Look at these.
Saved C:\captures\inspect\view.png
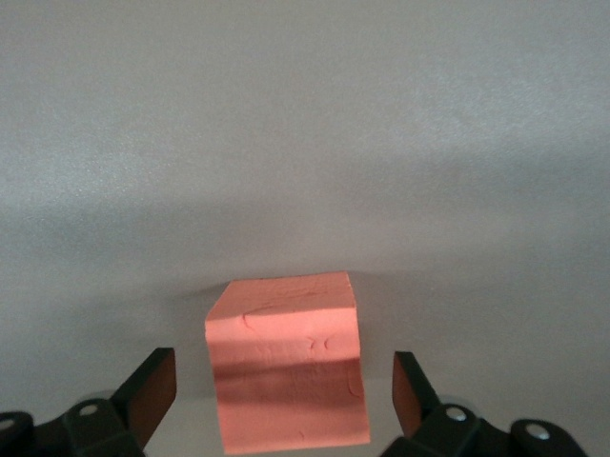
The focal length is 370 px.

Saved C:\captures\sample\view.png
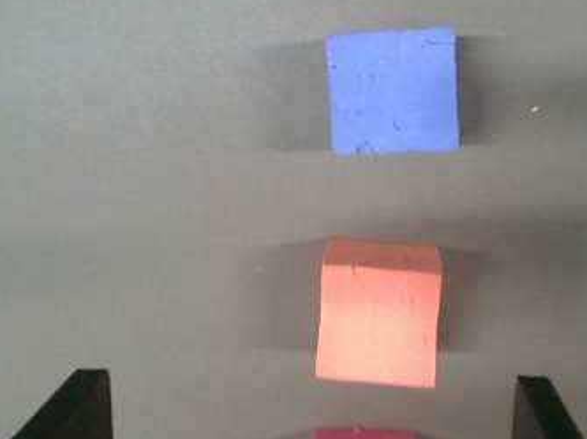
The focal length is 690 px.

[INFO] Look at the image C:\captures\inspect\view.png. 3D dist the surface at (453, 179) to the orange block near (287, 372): 123 millimeters.
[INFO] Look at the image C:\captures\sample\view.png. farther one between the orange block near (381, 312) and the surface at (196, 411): The surface at (196, 411).
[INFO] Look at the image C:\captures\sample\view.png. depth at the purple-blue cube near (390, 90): 321 millimeters.
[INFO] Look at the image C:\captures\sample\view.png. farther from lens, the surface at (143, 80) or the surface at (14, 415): The surface at (14, 415).
